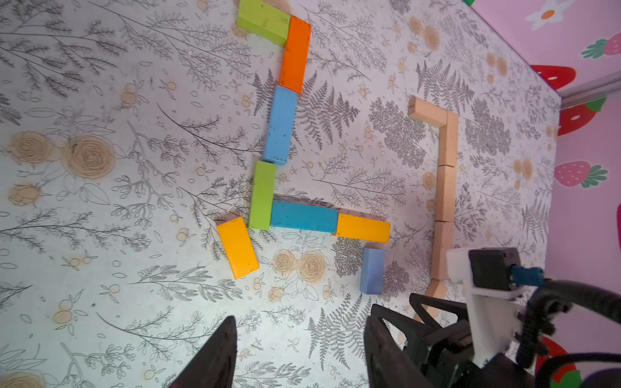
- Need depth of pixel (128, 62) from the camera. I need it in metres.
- 0.218 metres
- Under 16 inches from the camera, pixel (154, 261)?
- Yes
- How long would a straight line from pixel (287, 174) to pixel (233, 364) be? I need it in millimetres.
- 212 millimetres
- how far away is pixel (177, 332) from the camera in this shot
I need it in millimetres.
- 227 millimetres
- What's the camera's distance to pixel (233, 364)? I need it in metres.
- 0.087 metres
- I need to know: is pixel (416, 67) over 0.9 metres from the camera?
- No
